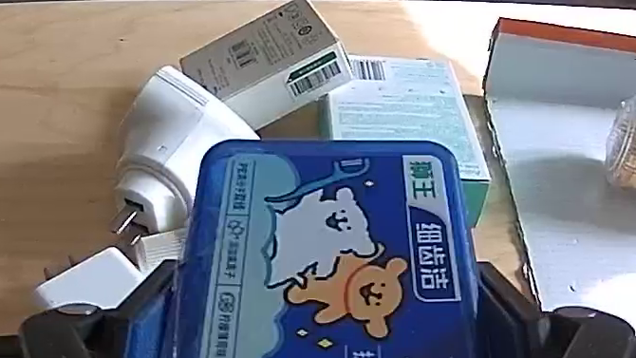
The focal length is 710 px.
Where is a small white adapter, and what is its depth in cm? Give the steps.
Pixel: (177, 120)
Opposite edges: (119, 208), (213, 96)
Span in pixels = sqrt((213 - 119)**2 + (208 - 96)**2) = 146 px
True span ~ 5.9 cm
Depth = focal length * true span / span in pixels = 710 * 5.9 / 146 = 28.7 cm
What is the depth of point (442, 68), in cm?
36.0
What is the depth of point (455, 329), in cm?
11.5
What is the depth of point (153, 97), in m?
0.277
